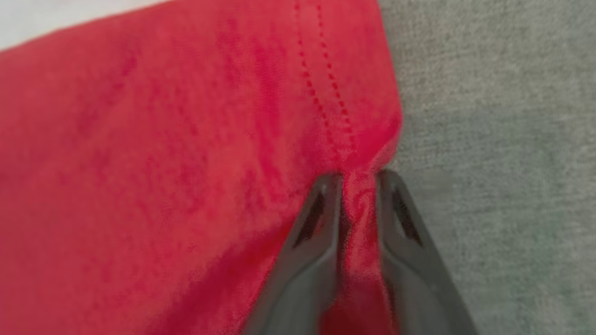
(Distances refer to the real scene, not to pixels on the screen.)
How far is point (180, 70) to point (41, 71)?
About 0.04 metres

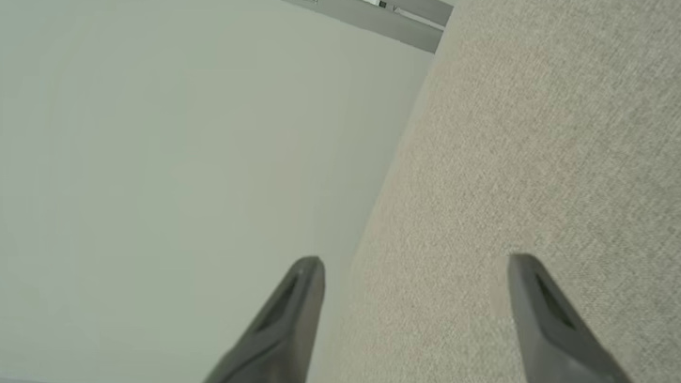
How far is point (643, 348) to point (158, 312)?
About 1.03 metres

